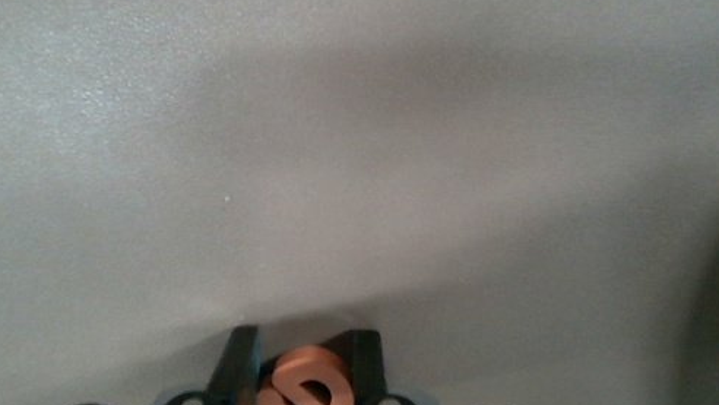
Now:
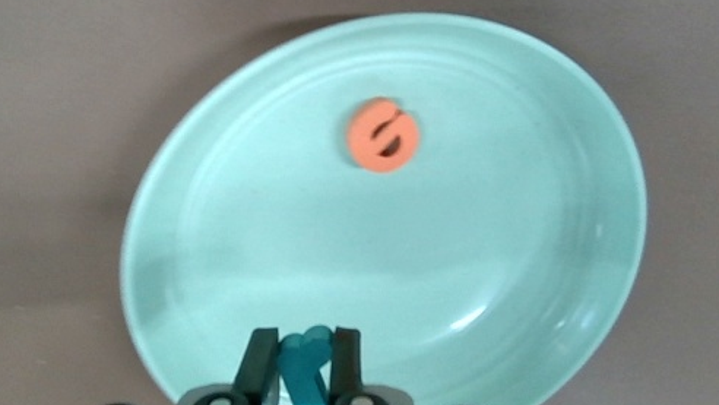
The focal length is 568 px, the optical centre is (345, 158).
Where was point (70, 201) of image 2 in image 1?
[644, 352]
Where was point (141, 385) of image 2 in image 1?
out of view
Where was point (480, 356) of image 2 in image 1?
out of view
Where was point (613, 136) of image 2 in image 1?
out of view
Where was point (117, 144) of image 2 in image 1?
[704, 263]
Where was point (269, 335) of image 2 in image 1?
on the gripper
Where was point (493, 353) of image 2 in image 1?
out of view
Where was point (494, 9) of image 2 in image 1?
out of view
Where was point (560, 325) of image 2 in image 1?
out of view
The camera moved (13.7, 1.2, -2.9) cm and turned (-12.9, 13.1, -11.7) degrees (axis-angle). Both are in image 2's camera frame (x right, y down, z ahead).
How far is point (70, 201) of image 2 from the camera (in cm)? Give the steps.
Match in image 1: (644, 352)
Lens distortion: small
With the camera's turn undone = (644, 352) rotated by (12.9, -13.1, 11.7) degrees = (456, 245)
Shift in x = 456 - 70 = 386 px
Pixels from centre = 456 - 345 = 111 px
Depth = (focal length × move right - pixels from centre × move ahead) / shift = (568 × 13.7 - 111 × (-2.9)) / 386 = (7781.6 - (-321.9)) / 386 = 8103.5 / 386 = 21.0 cm
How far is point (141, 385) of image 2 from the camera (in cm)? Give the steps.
Match in image 1: out of view, so can't triangulate
Depth by eye ≈ 24.5 cm
